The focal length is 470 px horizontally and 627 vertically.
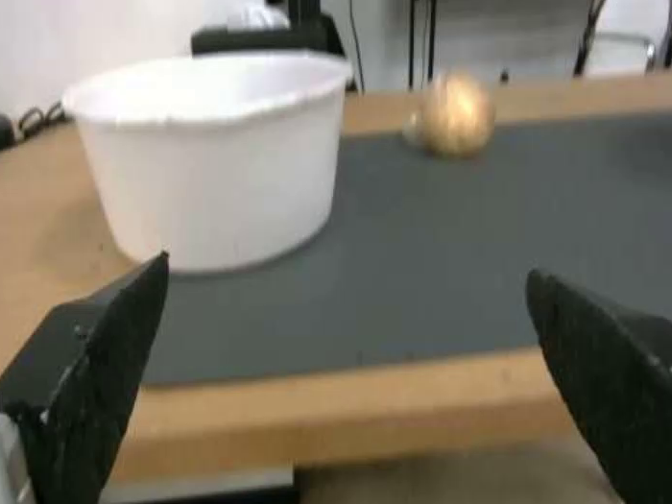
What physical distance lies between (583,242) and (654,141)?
0.28m

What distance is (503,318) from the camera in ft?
0.99

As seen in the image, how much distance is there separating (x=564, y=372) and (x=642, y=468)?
2.6 centimetres

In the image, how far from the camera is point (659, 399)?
0.274 feet

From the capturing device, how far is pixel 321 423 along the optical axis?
0.25 metres

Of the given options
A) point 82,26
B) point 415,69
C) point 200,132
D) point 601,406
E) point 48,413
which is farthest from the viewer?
point 415,69

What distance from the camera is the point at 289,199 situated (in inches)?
13.60

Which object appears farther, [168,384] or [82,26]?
[82,26]

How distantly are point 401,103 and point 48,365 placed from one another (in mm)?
731

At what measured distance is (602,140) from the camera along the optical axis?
58.0cm

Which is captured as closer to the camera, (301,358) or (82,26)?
(301,358)

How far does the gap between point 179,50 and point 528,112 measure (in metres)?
0.57

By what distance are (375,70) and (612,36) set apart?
4.443 ft

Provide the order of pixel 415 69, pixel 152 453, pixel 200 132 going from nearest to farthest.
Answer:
pixel 152 453
pixel 200 132
pixel 415 69

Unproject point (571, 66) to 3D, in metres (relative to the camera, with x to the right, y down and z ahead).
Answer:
(1.607, -0.946, 3.325)

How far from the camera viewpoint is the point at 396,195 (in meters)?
0.46

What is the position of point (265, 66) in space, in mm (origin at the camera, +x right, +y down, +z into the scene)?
(-72, -140, 477)

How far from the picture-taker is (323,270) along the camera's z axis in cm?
35.1

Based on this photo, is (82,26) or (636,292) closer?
(636,292)

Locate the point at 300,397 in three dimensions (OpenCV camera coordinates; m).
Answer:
(-0.020, 0.060, 0.254)

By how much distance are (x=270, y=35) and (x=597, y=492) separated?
3.789 ft

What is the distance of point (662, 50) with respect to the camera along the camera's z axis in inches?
103.40

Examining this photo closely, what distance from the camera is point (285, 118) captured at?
31.5cm
